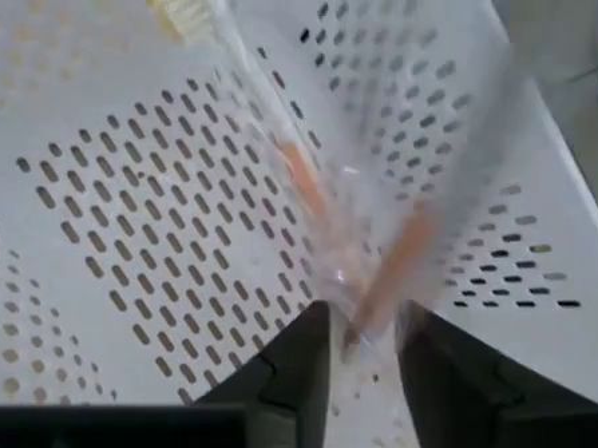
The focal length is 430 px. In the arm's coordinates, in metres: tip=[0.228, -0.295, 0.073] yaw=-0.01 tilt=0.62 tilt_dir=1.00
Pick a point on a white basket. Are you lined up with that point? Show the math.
White basket: pixel (101, 268)
Spot straight below the gripper: (284, 315)
Error right in the image ≈ -0.067 m
Error up in the image ≈ 0.015 m
Image right, in the arm's axes = (cos(yaw), sin(yaw)) = (cos(-0.01), sin(-0.01)) = (1.000, -0.010)
Image up, in the arm's axes = (-sin(yaw), cos(yaw)) = (0.010, 1.000)
Move = error right × image right + error up × image up = -0.067 × (1.000, -0.010) + 0.015 × (0.010, 1.000) = (-0.067, 0.016) m
Target = tip + move = (0.228, -0.295) + (-0.067, 0.016) = (0.161, -0.279) m
Length of the move = √((-0.067)² + 0.016²) = 0.069 m
Lined up (within 0.02 m)? 0.069 ≥ 0.02, so no
